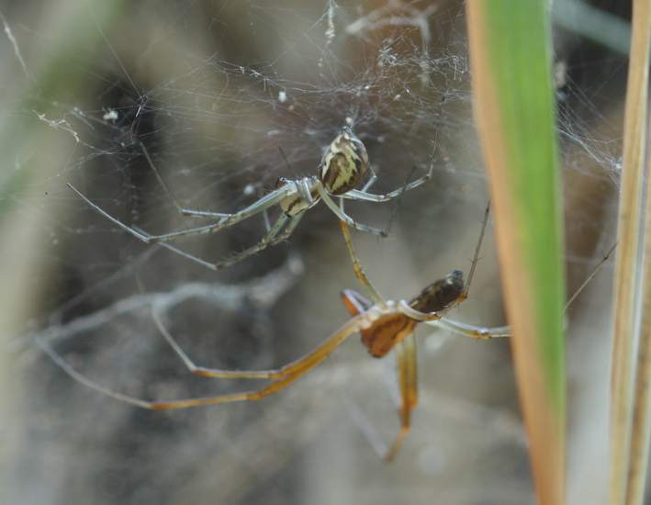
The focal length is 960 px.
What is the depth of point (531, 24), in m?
0.03
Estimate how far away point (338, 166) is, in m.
0.04
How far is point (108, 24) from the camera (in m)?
0.04
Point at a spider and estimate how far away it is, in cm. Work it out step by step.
Position in the image: (362, 321)
Edge pixels: (86, 386), (605, 262)
Span in the image = √((605 − 86)² + (386 − 262)²) = 534 px
Physical span ≈ 2.7 cm
Depth = focal length × physical span / span in the image = 960 × 2.7 / 534 = 4.9 cm
